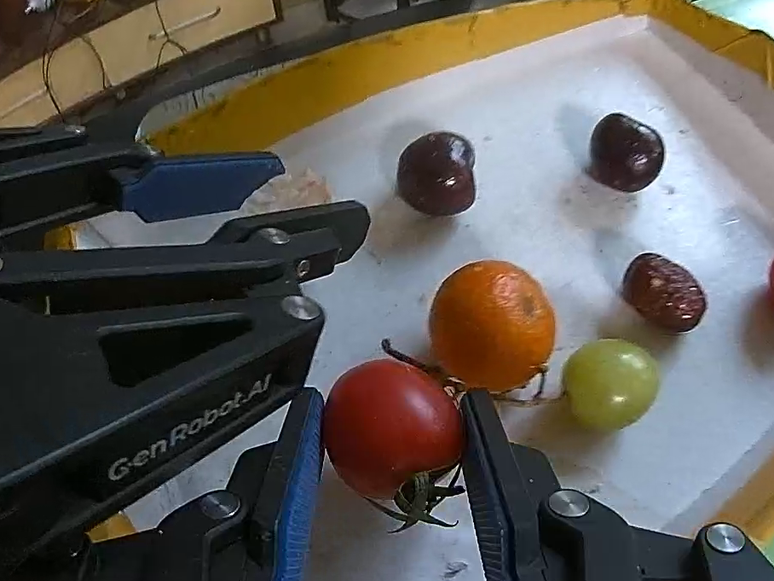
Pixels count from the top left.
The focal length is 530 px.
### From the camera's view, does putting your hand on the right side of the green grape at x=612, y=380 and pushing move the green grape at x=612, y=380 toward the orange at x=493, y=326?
yes

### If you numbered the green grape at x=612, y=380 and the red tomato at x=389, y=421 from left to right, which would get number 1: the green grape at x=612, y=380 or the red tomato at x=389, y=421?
the red tomato

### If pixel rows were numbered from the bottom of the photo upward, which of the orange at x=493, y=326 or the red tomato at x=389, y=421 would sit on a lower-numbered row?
the red tomato

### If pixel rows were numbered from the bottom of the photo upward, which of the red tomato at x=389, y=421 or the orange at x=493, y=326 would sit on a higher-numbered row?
the orange

